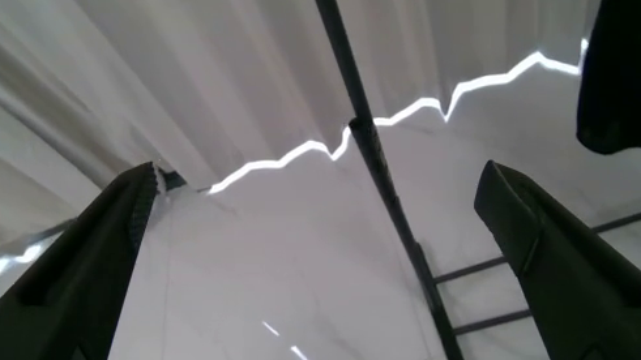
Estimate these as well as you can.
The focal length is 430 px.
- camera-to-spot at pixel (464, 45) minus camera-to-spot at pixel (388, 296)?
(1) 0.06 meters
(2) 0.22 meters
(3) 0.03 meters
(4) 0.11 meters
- (2)
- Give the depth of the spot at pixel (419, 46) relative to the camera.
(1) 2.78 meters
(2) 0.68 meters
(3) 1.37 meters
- (3)
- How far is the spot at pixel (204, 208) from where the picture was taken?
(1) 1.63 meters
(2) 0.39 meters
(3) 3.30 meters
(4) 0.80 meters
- (1)
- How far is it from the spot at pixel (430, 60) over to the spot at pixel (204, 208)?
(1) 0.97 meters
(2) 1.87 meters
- (1)
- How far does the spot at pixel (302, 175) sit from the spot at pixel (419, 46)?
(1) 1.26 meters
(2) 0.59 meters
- (2)
